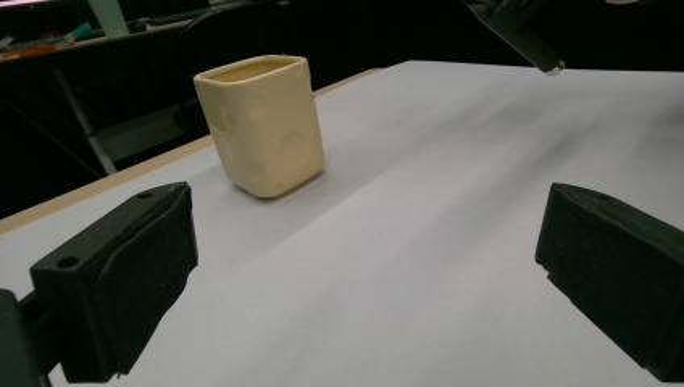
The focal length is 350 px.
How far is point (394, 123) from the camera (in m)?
0.442
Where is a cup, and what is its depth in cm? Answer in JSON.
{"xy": [255, 94], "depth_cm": 27.0}
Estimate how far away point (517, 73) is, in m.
0.556
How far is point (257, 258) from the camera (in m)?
0.258
